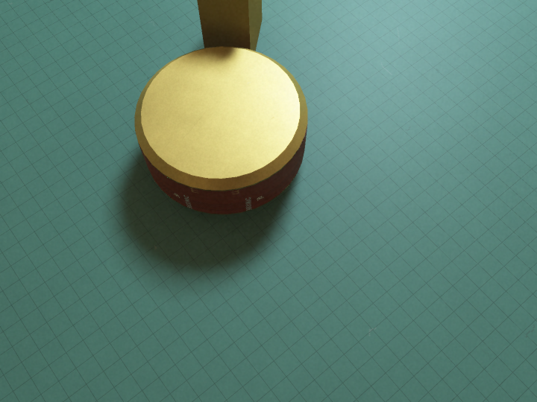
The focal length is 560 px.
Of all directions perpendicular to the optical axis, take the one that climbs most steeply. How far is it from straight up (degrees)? About 64°
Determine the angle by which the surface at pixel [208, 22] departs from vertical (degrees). About 0°
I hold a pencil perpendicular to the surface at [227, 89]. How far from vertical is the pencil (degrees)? About 0°
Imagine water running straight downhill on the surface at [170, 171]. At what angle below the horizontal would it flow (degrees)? About 45°
